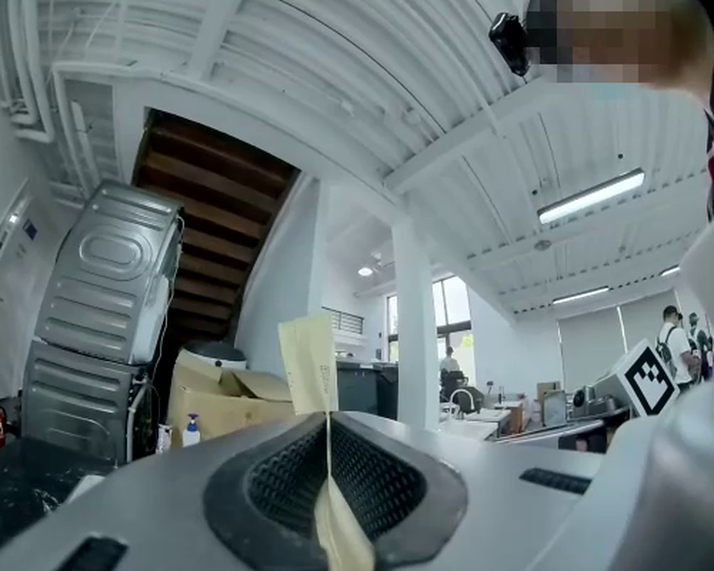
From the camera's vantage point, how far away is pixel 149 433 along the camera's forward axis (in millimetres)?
682

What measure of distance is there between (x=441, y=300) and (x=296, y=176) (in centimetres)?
500.0

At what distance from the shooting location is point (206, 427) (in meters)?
0.500

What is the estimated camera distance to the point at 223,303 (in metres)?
2.092

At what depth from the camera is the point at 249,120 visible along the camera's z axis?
3.622 feet

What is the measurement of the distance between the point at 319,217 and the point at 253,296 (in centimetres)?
124.5

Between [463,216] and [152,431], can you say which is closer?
[152,431]

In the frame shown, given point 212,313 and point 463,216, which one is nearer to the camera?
point 212,313

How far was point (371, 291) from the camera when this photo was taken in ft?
18.151

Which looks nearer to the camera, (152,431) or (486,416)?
(152,431)

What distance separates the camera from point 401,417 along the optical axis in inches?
55.52

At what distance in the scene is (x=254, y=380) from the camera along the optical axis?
0.925 m

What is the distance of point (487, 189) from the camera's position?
200.2 centimetres

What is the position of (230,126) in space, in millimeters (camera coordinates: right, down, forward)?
(-769, -1074, 1107)

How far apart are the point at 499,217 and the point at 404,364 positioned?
200.5 cm

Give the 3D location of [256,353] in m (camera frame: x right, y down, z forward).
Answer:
(-0.835, 0.564, 1.610)

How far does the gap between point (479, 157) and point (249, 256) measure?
7.476 feet
